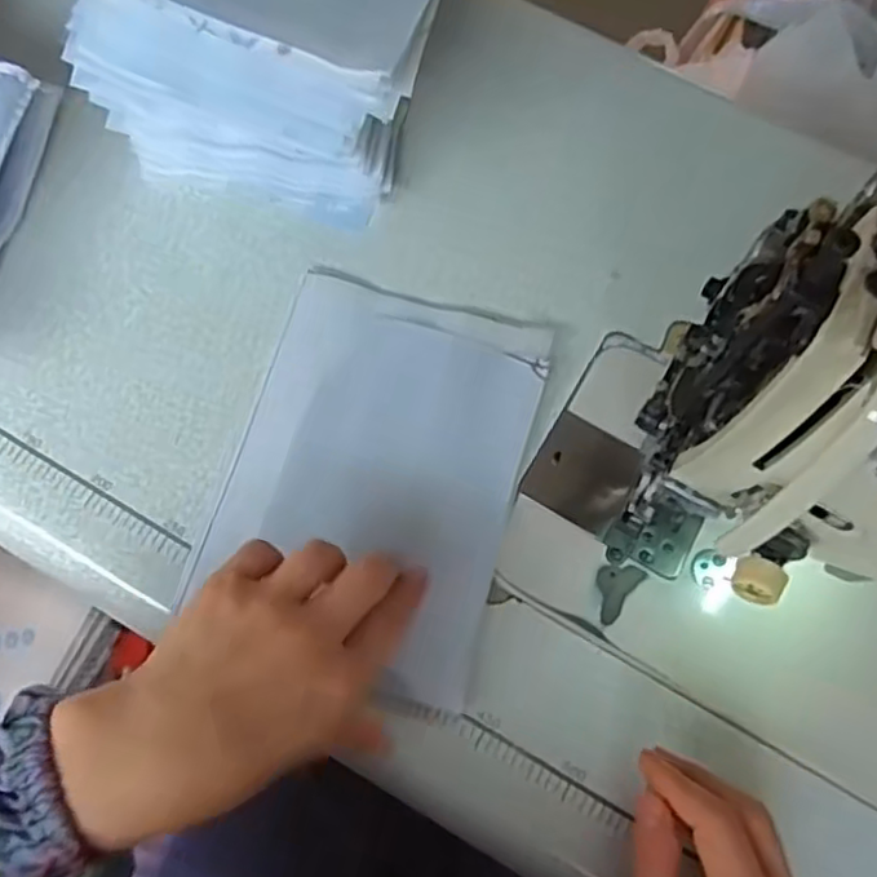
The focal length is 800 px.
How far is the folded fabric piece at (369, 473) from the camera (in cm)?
45.7
